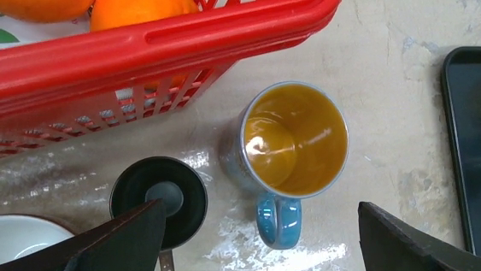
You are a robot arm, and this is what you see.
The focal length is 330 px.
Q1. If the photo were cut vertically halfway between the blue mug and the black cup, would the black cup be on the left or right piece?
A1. left

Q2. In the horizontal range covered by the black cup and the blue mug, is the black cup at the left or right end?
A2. left

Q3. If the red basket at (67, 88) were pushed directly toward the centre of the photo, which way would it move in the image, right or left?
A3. right

